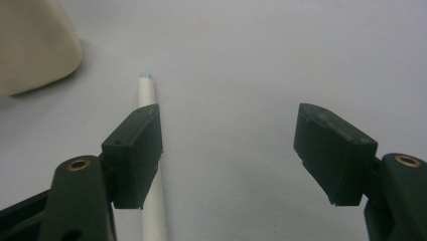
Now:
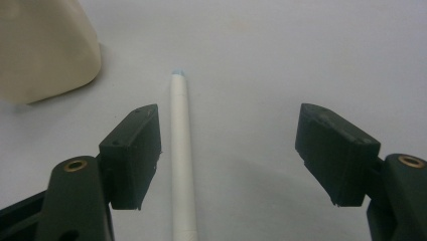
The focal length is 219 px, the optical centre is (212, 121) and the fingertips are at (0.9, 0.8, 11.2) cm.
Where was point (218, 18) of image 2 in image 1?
[186, 19]
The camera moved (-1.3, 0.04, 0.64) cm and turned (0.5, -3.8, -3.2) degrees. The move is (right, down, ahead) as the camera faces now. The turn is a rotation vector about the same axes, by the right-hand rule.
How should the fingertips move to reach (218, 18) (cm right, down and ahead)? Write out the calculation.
Same point in image 1: (186, 19)
Lens distortion: small
Without the rotation = (186, 19) rotated by (-0.5, 3.8, 3.2) degrees = (206, 21)
Disparity in x = 206 - 218 = -12 px
Pixels from centre = 206 - 212 = -6 px
Depth = (focal length * move right - pixels from centre * move ahead) / disparity = (219 * (-1.3) - (-6) * 0.64) / (-12) = (-284.7 - (-3.84)) / (-12) = -280.86 / (-12) = 23.4 cm
Right of the camera = (x - centre x) * depth / focal length = (218 - 212) * 23.4 / 219 = 0.6 cm
Down from the camera = (y - centre y) * depth / focal length = (18 - 121) * 23.4 / 219 = -11.0 cm
From the fingertips = (right, down, depth) - fingertips = (0.6, -11.0, 23.4) - (0.9, 0.8, 11.2) = (-0.3, -11.8, 12.2) cm
Between the fingers? no
